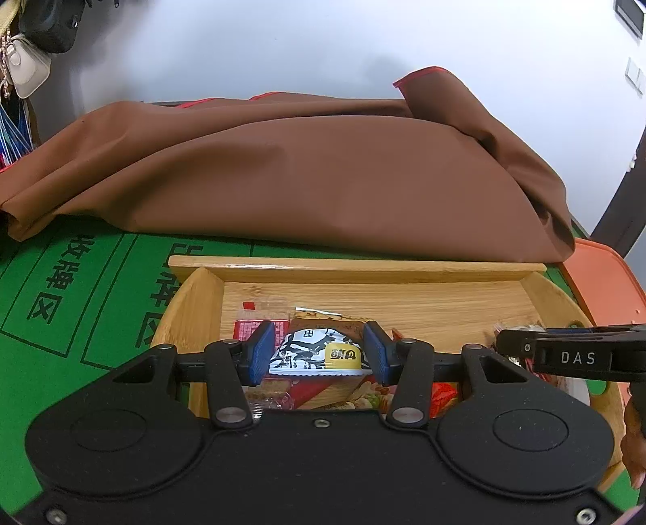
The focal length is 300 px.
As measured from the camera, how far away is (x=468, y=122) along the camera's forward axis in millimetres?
410

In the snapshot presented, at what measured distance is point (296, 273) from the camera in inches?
8.72

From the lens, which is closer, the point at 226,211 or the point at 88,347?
the point at 88,347

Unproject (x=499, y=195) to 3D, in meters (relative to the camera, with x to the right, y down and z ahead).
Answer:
(0.224, -0.076, 0.329)

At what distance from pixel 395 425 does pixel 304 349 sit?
93mm

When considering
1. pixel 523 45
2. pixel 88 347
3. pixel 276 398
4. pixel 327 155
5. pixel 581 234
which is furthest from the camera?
pixel 523 45

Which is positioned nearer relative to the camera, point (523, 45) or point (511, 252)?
point (511, 252)

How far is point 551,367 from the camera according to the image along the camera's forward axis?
0.117 m

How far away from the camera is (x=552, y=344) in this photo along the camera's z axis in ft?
0.389

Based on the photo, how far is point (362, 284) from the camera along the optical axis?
237 mm

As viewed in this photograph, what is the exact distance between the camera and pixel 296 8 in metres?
0.509

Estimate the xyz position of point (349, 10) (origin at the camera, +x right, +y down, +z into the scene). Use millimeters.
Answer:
(61, -556, 517)

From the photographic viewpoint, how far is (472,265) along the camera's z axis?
0.253 metres

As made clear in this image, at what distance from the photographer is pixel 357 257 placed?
0.876 feet

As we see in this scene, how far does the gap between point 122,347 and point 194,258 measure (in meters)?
0.087

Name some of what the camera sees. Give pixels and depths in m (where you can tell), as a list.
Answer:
- red packet [254, 329]
- bamboo tray [404, 299]: 0.233 m
- bunched brown cloth [303, 174]: 0.250 m
- yellow label [344, 357]: 0.143 m

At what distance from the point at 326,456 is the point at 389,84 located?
773mm

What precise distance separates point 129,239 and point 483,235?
35.7cm
